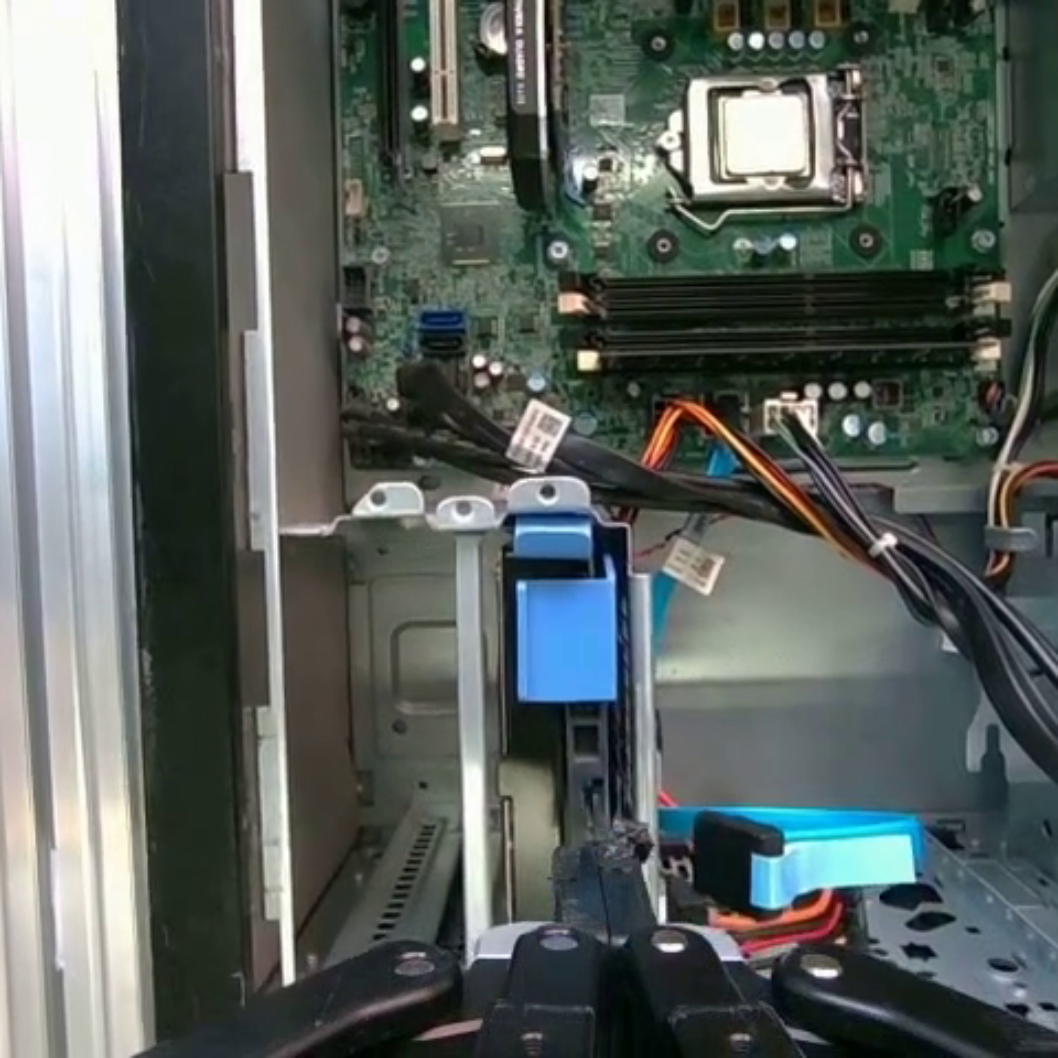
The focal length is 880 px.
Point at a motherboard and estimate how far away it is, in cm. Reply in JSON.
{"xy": [620, 208], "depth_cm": 32.3}
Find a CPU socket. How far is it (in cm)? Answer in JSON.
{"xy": [761, 142], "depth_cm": 31.8}
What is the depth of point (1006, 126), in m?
0.33
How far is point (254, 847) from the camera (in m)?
0.18
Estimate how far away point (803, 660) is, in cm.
34.4
